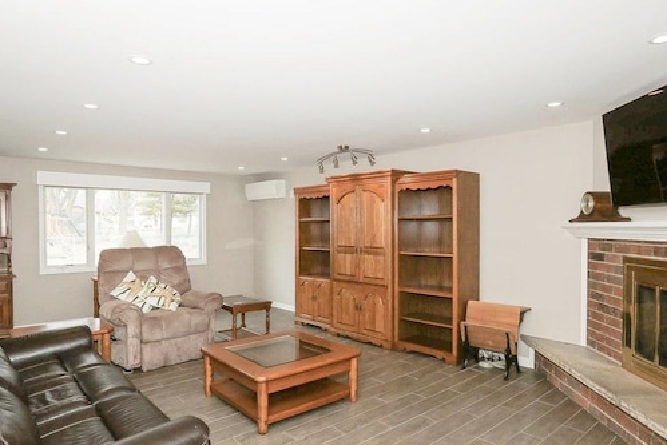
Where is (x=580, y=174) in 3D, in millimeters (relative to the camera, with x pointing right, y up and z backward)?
(2223, 429, -4117)

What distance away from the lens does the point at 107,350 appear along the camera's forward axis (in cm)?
382

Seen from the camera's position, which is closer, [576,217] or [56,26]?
[56,26]

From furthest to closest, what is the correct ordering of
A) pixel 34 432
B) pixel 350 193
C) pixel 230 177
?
1. pixel 230 177
2. pixel 350 193
3. pixel 34 432

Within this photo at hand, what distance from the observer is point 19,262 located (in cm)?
565

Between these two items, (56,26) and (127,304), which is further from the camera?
(127,304)

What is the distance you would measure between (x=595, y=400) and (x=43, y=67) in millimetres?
4350

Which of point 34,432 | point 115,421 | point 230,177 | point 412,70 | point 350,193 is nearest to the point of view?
point 34,432

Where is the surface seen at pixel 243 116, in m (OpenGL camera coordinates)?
(-0.76, 0.89, -3.74)

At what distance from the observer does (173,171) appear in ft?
23.1

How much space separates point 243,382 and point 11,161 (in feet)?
15.7

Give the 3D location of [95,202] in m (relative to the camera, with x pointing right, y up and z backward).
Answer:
(-3.50, 0.29, -6.34)

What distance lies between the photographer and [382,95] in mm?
3209

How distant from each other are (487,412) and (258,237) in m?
5.34

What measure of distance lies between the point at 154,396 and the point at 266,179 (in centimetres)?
469

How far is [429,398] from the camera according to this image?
3.63 metres

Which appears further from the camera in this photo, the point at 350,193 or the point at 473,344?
the point at 350,193

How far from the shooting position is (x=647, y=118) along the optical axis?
292 cm

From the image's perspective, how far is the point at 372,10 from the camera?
195 cm

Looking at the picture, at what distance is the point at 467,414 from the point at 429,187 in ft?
7.76

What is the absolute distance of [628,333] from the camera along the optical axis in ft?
10.9

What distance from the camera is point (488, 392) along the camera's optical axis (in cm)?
380

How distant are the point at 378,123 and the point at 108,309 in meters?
3.19
